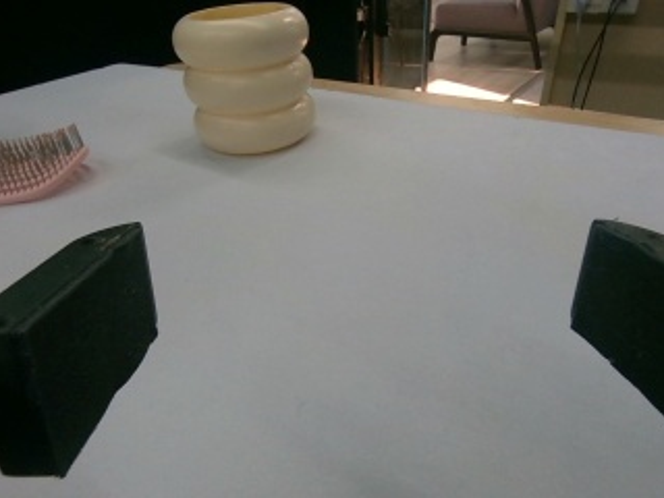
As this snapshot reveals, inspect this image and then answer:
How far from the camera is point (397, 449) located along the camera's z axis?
0.149 metres

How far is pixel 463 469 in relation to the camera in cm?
14.1

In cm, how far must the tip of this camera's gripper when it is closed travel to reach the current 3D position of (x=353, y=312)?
9.6

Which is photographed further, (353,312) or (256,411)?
(353,312)

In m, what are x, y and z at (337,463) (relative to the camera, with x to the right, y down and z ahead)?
(0.002, 0.070, 0.147)

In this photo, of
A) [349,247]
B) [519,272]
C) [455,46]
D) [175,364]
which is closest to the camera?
[175,364]

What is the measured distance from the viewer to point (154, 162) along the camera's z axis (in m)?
0.367

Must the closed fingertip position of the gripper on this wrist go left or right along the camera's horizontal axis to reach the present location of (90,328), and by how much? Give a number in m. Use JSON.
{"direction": "left", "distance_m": 0.047}

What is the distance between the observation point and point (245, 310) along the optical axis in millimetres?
212

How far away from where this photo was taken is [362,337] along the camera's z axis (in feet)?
0.632

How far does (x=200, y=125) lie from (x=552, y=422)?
1.048 feet

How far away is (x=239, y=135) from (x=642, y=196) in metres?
0.278

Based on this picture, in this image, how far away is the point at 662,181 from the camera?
0.283 m

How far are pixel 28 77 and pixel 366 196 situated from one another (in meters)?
1.197

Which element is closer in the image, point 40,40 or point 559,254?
point 559,254

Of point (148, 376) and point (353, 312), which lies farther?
point (353, 312)

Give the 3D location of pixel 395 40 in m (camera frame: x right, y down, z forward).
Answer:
(0.244, -0.802, 1.726)

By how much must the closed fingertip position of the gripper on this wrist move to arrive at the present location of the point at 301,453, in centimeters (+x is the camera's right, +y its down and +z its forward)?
(-1.9, 6.2, 3.8)

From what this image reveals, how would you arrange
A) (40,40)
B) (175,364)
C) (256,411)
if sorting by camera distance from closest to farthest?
(256,411)
(175,364)
(40,40)

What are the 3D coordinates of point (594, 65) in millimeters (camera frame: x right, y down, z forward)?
(770, -539, 1312)

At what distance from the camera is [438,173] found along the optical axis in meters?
0.316

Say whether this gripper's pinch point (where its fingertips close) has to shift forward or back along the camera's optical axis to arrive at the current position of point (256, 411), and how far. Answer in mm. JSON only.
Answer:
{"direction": "forward", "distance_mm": 53}

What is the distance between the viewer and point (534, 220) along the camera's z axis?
10.13 inches

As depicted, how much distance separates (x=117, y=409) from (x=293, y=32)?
10.88 inches

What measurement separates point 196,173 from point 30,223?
11.5cm

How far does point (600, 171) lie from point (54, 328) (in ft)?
1.083

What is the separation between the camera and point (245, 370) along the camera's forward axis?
0.182 meters
